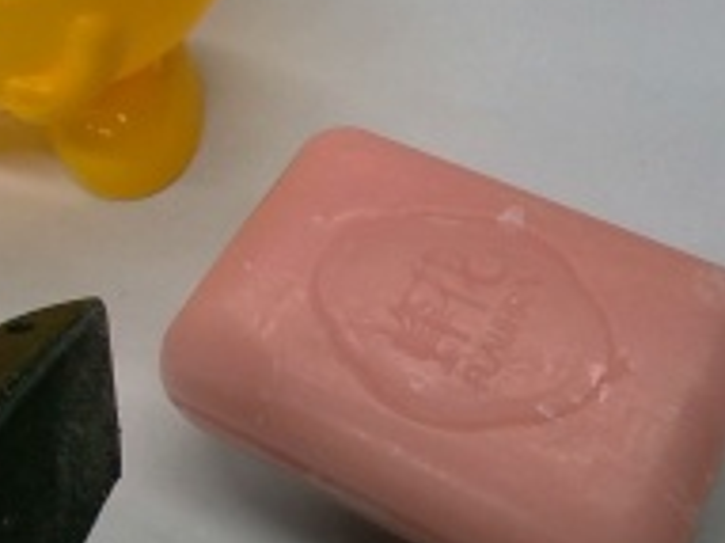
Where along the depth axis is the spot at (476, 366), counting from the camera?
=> ~4.4 inches
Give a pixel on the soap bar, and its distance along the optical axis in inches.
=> (457, 370), 4.4 inches
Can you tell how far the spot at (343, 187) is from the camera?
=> ~5.1 inches
